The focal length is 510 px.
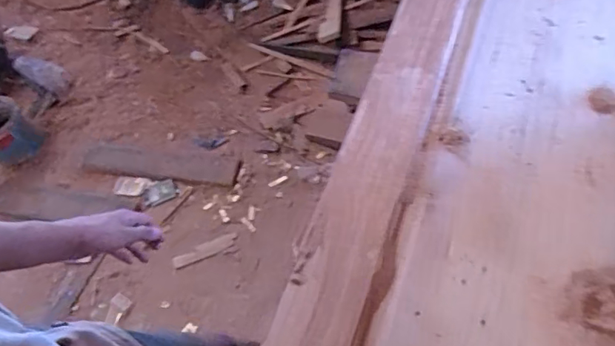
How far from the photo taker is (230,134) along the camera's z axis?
1873 mm

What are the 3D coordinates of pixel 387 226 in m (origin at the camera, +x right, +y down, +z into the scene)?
(0.108, 0.072, 0.690)

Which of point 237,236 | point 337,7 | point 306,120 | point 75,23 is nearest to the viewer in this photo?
point 237,236

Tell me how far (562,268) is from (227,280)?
3.702 ft

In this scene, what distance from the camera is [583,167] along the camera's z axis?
2.387ft

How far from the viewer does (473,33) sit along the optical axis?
88.7 centimetres

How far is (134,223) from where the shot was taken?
68.3 centimetres

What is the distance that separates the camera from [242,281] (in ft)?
5.225

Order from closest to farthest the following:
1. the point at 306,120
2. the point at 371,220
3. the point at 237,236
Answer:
the point at 371,220 → the point at 237,236 → the point at 306,120

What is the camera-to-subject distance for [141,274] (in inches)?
62.85

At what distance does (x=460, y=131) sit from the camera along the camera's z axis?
764 mm

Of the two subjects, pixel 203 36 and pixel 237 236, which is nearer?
pixel 237 236

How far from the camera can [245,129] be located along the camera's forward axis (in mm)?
1881

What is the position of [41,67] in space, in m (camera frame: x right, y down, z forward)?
(-1.109, -0.437, 2.122)

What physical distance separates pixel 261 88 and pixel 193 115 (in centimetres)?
28.6

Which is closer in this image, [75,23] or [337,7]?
[337,7]

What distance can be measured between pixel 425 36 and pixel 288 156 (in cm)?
95.5

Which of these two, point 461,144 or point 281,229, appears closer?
point 461,144

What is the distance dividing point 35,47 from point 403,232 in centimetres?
211.6

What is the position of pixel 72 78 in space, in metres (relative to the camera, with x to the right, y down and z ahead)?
(-0.973, -0.392, 2.114)

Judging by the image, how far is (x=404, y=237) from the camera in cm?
68.1

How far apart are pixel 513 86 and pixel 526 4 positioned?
0.663 ft

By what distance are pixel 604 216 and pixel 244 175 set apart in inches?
48.75
